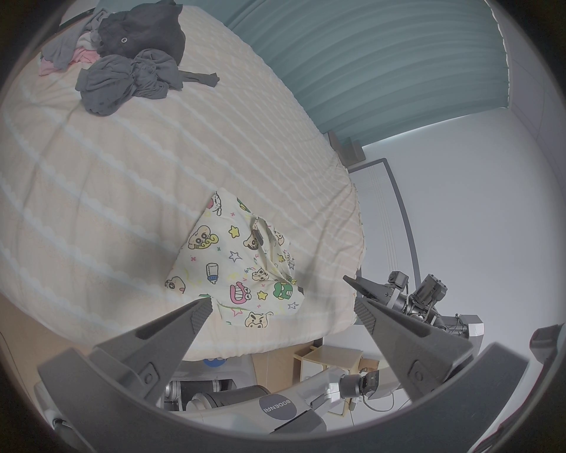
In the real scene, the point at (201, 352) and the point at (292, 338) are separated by 289 mm, point to point.
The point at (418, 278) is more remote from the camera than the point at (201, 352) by 571 mm.
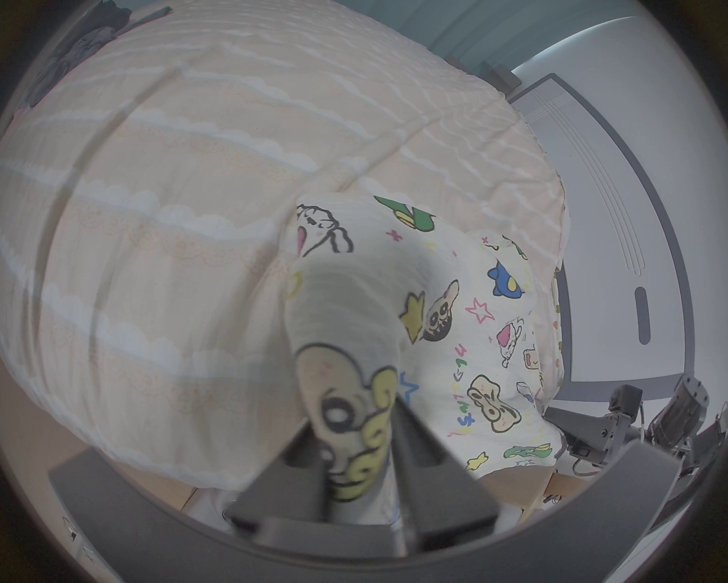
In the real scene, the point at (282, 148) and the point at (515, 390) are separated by 286 mm, point to point.
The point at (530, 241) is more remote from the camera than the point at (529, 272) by 122 mm.
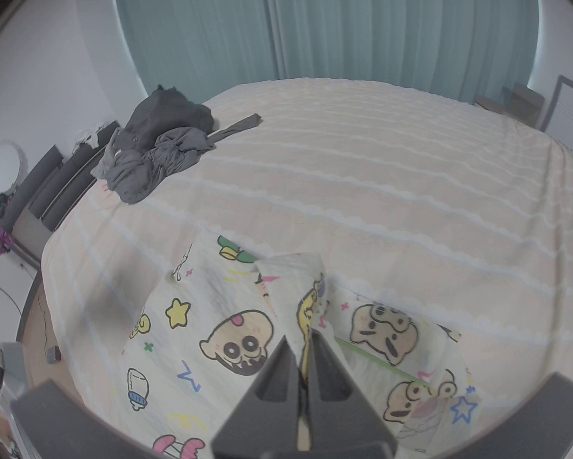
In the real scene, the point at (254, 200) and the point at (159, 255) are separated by 162 mm, point to point.
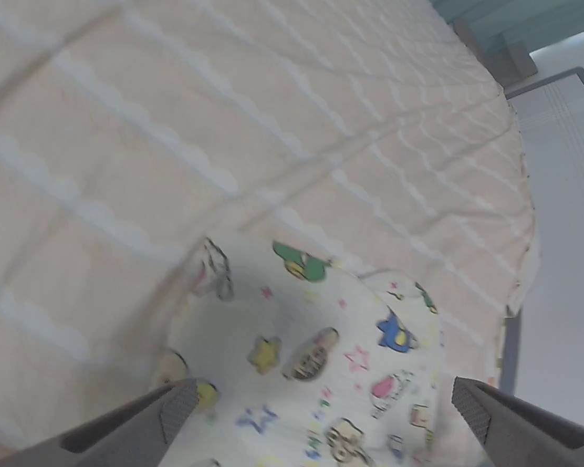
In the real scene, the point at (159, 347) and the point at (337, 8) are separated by 523 mm, point to point.
